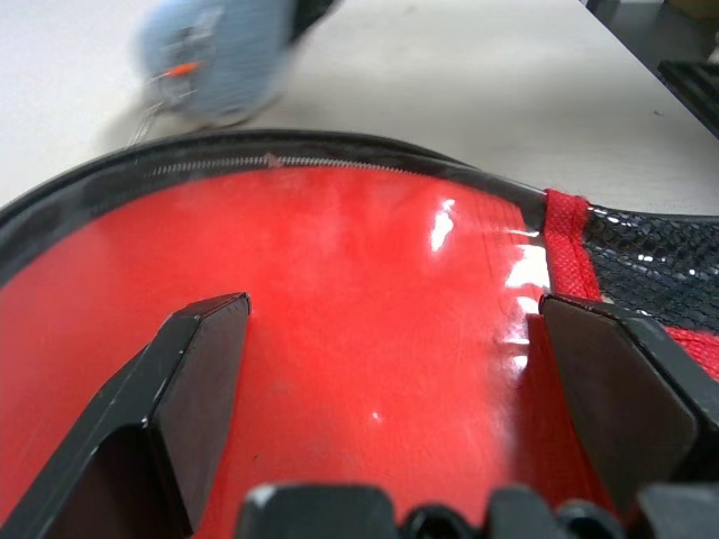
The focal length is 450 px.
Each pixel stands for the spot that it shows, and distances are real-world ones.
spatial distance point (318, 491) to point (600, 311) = 6.0cm
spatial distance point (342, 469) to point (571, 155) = 15.7cm
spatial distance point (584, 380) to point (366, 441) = 4.5cm
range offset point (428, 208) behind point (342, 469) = 4.2cm
